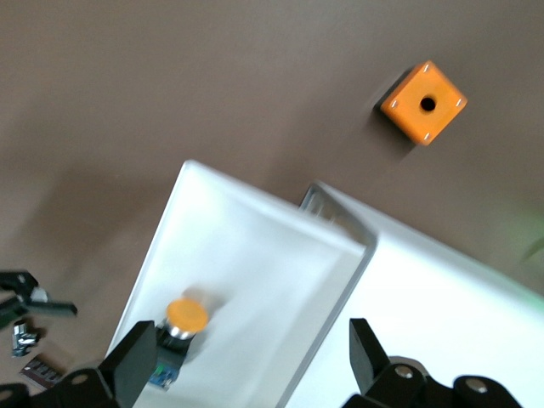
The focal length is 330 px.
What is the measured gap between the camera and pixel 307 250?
0.301 m

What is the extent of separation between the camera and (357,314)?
9.39 inches

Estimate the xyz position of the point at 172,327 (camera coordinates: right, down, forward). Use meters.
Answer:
(-0.087, 0.105, 0.281)

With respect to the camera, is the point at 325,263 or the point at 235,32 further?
the point at 235,32

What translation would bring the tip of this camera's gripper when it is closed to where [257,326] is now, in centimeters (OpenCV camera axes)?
(-0.5, 5.8, 15.5)

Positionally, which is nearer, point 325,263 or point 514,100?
point 325,263

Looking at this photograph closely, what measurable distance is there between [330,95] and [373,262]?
318mm

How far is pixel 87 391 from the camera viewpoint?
9.7 cm

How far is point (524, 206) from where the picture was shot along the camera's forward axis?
531 millimetres

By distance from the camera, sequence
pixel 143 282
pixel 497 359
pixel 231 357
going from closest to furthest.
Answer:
pixel 497 359, pixel 143 282, pixel 231 357

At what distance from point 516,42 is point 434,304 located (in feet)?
1.457

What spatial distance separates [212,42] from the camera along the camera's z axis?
455 mm

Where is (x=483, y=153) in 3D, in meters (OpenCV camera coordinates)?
(0.324, -0.080, 0.505)

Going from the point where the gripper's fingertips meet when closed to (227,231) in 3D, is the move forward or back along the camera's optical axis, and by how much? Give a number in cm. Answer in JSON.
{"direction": "forward", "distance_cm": 13.1}

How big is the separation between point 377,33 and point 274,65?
150 mm

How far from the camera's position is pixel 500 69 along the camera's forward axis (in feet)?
1.555

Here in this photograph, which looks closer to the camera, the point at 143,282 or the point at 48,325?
the point at 143,282

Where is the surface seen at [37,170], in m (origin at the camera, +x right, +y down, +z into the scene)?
(-0.357, -0.053, 0.492)

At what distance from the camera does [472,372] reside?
25.2 cm

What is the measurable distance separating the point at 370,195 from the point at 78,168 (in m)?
0.448

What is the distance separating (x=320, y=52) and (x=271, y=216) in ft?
0.950

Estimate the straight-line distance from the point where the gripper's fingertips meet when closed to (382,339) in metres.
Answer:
0.128

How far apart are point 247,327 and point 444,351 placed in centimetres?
17.1

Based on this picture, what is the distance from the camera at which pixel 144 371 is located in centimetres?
13.6

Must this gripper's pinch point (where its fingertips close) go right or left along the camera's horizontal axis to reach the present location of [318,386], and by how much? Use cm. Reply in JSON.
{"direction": "right", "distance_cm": 4.5}

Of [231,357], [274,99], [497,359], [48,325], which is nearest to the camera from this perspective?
[497,359]

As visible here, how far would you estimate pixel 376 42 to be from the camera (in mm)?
460
